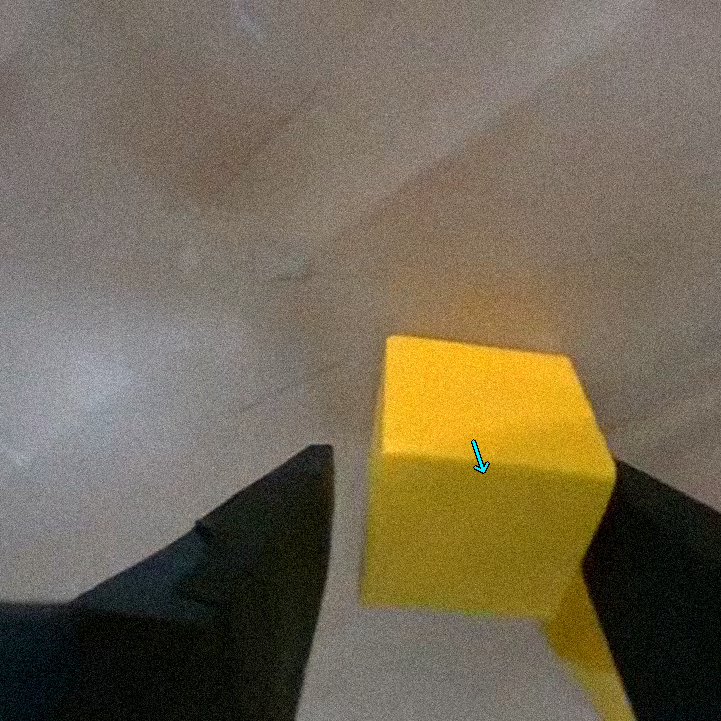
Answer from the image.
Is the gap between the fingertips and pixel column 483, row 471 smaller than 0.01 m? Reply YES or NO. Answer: NO
